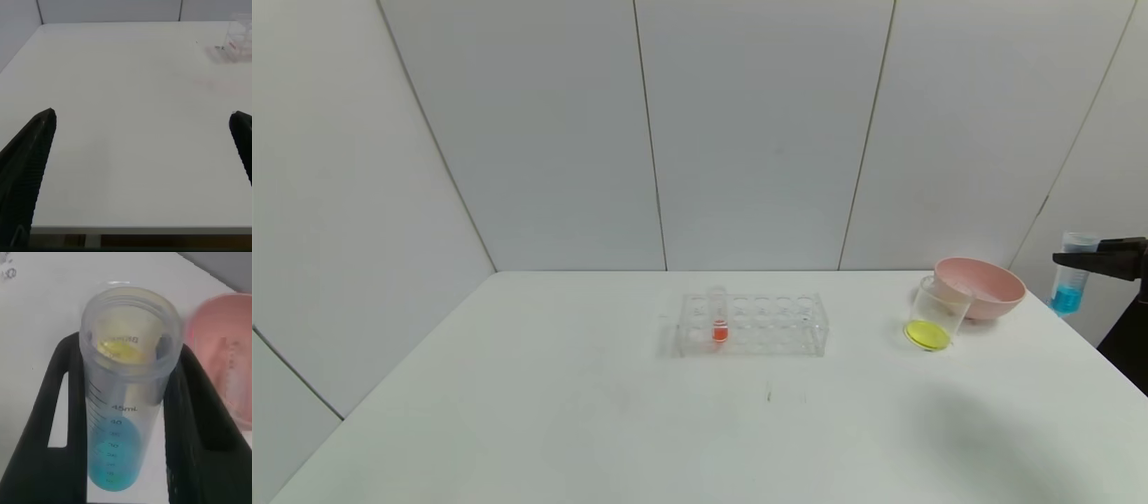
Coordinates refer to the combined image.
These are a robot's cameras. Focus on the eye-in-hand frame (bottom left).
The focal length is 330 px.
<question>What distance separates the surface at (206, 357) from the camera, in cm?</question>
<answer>39.5 centimeters.</answer>
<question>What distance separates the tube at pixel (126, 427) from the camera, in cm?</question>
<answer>12.3 centimeters.</answer>
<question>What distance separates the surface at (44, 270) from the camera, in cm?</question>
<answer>41.8 centimeters.</answer>
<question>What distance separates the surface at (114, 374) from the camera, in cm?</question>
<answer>10.2 centimeters.</answer>
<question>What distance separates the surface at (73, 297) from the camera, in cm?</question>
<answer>40.9 centimeters.</answer>
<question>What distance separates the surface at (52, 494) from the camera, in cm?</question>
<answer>7.0 centimeters.</answer>
